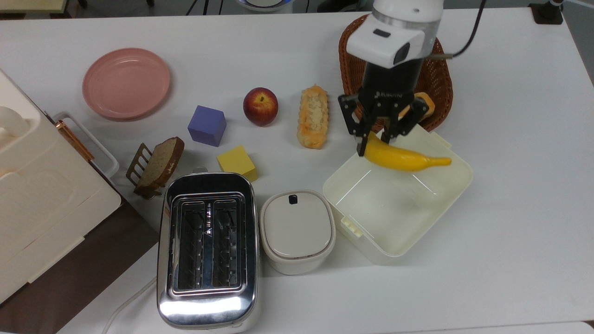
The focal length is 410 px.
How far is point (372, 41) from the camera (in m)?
0.494
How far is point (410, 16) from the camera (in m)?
0.493
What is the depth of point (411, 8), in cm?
48.9
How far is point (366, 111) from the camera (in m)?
0.611
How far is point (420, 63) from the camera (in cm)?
54.9
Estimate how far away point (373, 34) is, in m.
0.503
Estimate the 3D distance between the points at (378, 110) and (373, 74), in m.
0.060
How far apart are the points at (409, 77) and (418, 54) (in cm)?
3.5
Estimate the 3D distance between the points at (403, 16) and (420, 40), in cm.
3.6
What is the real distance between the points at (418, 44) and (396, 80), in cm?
5.8
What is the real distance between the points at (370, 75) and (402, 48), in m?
0.082
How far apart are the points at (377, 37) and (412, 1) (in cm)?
5.6
